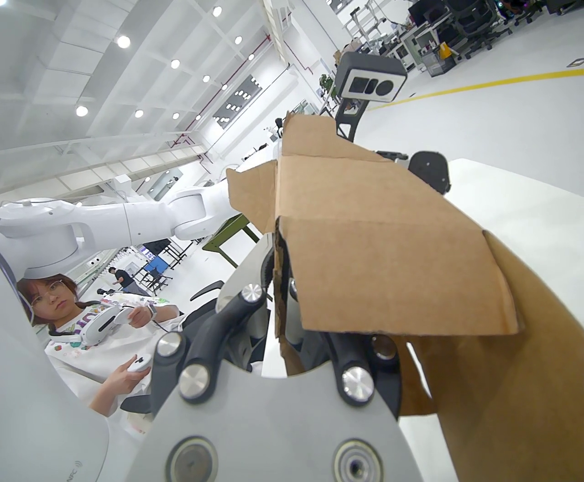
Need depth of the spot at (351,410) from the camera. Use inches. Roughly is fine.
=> Its depth is about 2 in.
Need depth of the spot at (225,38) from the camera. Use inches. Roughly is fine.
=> Its depth is about 182 in.
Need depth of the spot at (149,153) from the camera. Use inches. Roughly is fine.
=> Its depth is about 239 in.
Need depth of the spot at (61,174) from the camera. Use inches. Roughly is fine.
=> Its depth is about 168 in.
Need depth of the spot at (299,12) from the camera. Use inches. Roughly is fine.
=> Its depth is about 125 in.
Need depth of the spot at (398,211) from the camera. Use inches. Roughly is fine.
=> Its depth is about 3 in.
